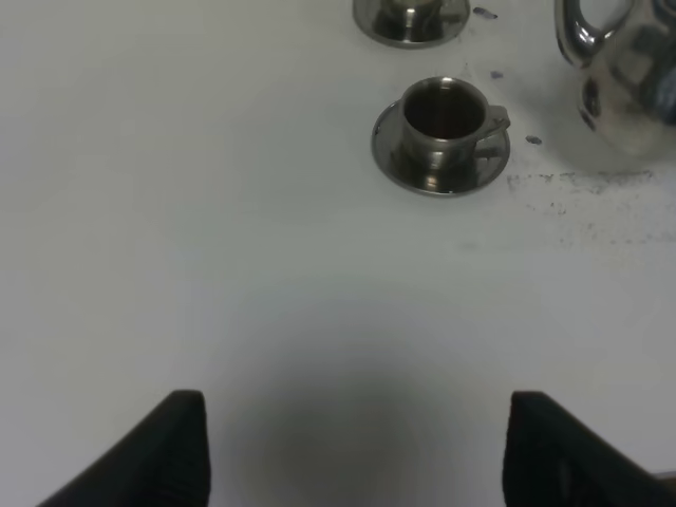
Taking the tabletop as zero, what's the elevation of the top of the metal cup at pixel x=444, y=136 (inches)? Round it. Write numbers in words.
Two inches

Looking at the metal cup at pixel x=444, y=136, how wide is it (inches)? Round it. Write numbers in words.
Four inches

